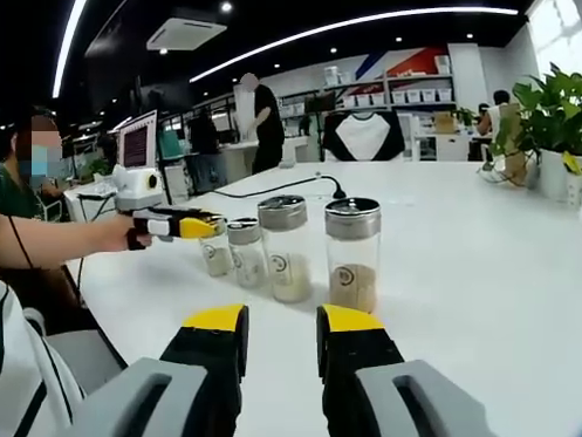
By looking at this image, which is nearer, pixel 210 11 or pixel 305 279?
pixel 305 279

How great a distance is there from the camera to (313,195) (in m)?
0.714

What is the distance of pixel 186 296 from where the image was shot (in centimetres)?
31.6

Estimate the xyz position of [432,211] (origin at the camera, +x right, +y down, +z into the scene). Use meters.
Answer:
(0.308, -0.009, 0.475)

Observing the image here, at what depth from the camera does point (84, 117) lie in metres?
4.051

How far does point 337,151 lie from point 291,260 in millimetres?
1195

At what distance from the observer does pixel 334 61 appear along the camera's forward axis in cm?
460.7

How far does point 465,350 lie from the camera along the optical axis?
0.164 metres

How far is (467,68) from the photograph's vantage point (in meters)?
3.160

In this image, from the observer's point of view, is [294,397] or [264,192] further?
[264,192]

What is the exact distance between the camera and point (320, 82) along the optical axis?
4886 mm

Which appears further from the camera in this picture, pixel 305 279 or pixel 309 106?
pixel 309 106

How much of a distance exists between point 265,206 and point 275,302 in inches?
4.79

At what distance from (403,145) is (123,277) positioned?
4.460 ft

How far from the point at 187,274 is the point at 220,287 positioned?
7.7 cm

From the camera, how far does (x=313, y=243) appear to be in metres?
0.435

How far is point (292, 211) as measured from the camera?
256 mm

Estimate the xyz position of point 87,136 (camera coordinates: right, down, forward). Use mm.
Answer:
(-4885, -1839, 4186)

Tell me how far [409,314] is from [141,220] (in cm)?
37.4

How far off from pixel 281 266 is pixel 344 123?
127.4 cm

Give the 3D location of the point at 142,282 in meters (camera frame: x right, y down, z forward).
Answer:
(-0.247, 0.114, 0.353)

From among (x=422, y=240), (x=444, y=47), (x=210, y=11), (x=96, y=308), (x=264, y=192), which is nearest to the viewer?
(x=96, y=308)

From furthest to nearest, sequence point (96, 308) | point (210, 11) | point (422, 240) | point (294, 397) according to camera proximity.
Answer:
1. point (210, 11)
2. point (422, 240)
3. point (96, 308)
4. point (294, 397)
